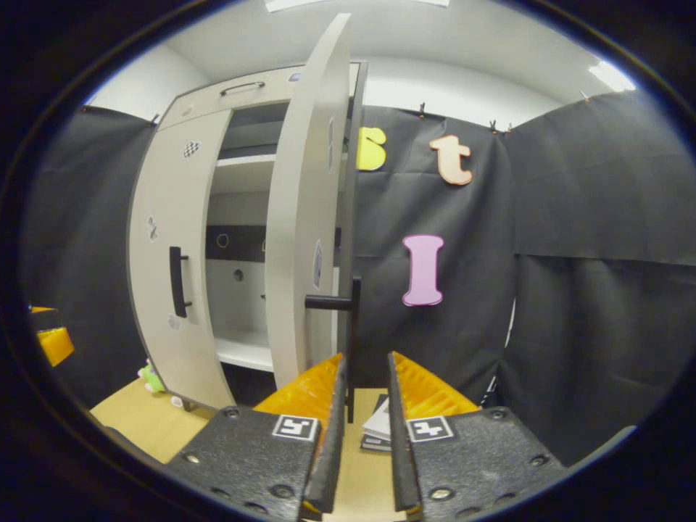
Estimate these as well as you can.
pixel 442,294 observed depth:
91 cm
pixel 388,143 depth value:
90 cm
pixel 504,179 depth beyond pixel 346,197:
51 cm
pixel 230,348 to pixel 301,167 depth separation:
41 cm
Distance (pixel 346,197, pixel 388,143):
75 cm
